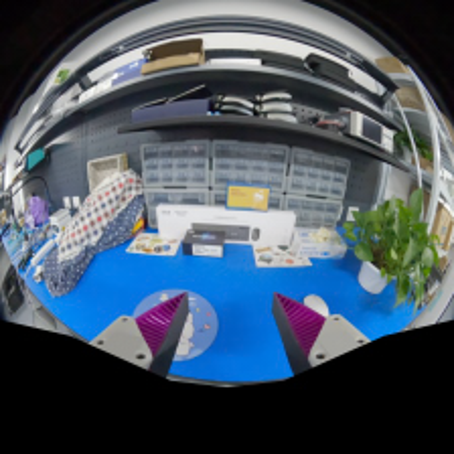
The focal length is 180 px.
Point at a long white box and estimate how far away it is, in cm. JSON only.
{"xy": [276, 228], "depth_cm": 65.2}
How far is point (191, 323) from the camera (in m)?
0.37
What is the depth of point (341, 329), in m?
0.08
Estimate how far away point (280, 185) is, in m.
0.64
